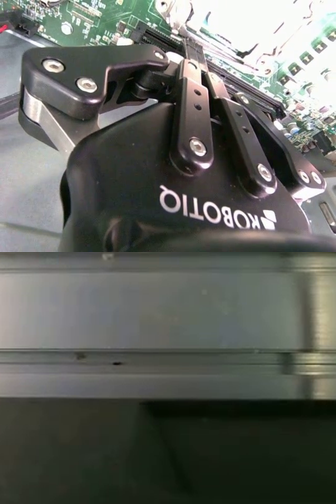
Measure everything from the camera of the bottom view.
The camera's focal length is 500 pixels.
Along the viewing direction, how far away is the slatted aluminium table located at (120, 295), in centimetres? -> It's 20.6 centimetres away.
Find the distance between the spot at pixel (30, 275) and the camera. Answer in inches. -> Around 8.0 inches.
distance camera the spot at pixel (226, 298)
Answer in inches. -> It's about 8.4 inches away.
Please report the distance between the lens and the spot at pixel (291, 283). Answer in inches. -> Close to 8.4 inches.
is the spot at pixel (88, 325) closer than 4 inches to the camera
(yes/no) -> No.
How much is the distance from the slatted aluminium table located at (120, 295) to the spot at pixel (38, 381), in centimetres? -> Best guess: 5.1 centimetres.
